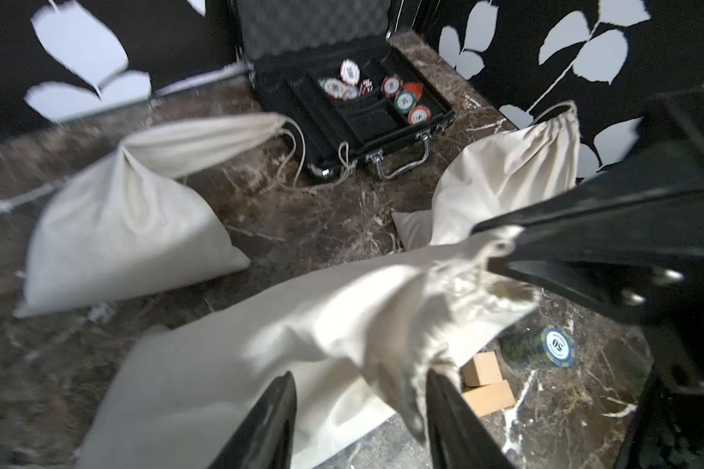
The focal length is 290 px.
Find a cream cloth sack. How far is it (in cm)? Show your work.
Position in the image: (130, 237)
Endpoints: (135, 133), (167, 289)
Apparent size = √((167 − 135)² + (289 − 133)²) = 159 px
Real size ≈ 13.3 cm
Distance from the camera = focal length × real size / apparent size = 290 × 13.3 / 159 = 24.3 cm
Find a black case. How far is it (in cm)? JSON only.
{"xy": [308, 22], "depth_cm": 46.0}
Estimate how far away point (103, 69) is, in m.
0.385
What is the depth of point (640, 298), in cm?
11.4
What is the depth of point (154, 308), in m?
0.297
